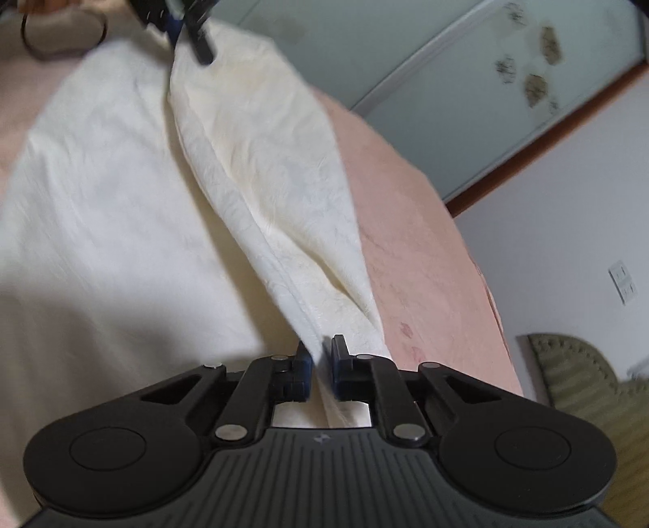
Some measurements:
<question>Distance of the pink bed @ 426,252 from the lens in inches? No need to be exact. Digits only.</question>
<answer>16</answer>
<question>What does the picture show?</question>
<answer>A black gripper holds a piece of white cloth over a pink-covered bed, with another black gripper at the top, a tufted olive headboard, and frosted panels in the background.</answer>
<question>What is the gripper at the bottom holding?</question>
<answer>It is holding a piece of white cloth.</answer>
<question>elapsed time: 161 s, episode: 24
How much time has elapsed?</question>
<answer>161 seconds have elapsed.</answer>
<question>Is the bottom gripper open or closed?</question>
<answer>It is mostly closed, with its fingertips pinched close together.</answer>
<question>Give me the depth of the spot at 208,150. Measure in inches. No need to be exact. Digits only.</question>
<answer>6</answer>
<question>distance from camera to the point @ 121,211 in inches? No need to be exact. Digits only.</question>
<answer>5</answer>
